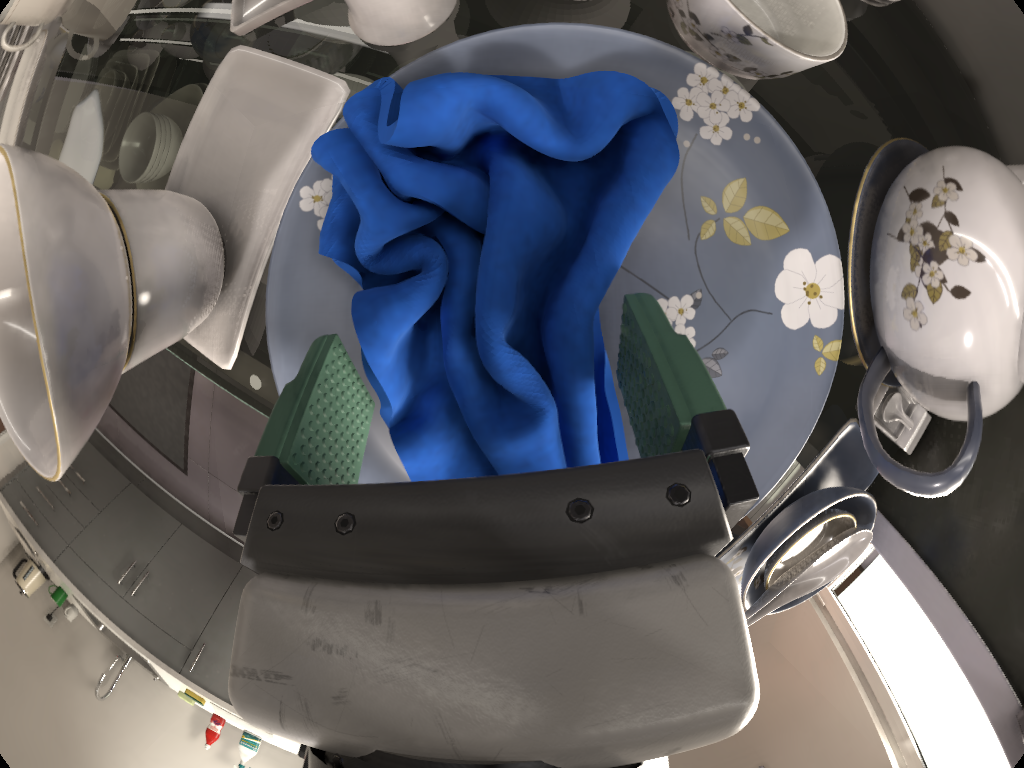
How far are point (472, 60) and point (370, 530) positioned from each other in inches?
5.97

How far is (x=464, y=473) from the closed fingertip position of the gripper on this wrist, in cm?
6.3

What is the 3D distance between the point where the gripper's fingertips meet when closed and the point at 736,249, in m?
0.117

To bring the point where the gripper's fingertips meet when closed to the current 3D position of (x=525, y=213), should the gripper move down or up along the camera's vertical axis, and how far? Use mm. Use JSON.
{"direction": "up", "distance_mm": 42}

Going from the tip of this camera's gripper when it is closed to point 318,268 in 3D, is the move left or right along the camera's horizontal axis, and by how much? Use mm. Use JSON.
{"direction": "left", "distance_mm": 71}

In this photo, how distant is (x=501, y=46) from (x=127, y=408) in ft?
7.949

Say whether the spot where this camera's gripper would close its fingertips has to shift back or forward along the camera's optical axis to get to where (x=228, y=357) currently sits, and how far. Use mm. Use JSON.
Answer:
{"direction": "forward", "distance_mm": 23}

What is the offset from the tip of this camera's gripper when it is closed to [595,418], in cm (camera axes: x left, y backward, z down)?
(-4.0, -0.5, 2.3)

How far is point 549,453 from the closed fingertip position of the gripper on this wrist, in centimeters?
4.3

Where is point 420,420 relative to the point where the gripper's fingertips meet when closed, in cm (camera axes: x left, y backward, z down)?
(2.7, -2.1, 2.5)

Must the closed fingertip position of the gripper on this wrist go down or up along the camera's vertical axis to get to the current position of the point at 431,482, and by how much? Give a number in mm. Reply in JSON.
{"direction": "down", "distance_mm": 29}

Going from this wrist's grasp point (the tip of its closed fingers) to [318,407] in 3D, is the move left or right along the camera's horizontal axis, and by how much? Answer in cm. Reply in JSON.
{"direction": "left", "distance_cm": 4.8}

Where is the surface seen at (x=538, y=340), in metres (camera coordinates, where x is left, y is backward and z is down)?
(-0.010, -0.150, -0.017)

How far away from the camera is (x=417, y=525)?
6.3 centimetres

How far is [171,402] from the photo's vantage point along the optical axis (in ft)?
4.217

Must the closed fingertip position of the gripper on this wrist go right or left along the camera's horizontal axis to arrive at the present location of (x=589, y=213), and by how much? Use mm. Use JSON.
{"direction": "right", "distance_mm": 38}

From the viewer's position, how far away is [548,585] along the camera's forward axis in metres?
0.054

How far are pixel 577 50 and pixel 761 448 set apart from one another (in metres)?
0.206

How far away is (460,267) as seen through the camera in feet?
0.408

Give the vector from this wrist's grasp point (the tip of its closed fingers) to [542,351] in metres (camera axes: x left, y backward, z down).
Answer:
(-0.022, -0.019, -0.003)
